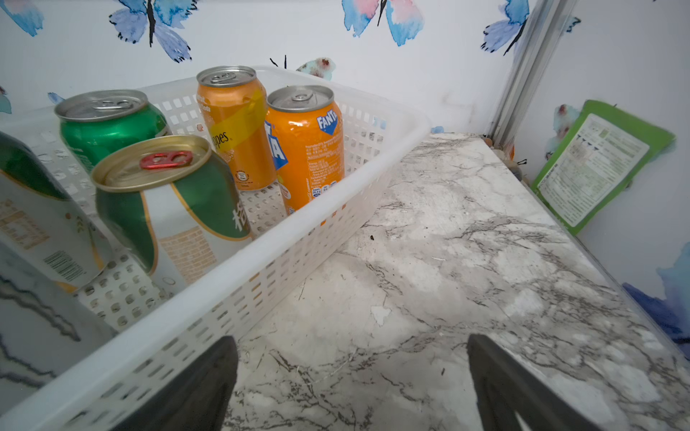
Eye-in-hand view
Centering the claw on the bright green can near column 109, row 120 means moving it 16.8 centimetres to the left and 6.7 centimetres up.
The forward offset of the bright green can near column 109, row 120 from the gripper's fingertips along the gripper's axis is 11.4 centimetres.
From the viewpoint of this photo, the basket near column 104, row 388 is 7.3 centimetres away.
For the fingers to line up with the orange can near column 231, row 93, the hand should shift 10.8 centimetres to the left.
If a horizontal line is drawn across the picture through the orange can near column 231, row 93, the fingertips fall below it.
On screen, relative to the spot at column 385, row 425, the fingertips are higher.
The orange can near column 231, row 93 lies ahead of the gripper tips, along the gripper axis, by 18.0 centimetres.
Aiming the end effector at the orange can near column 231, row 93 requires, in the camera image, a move up.
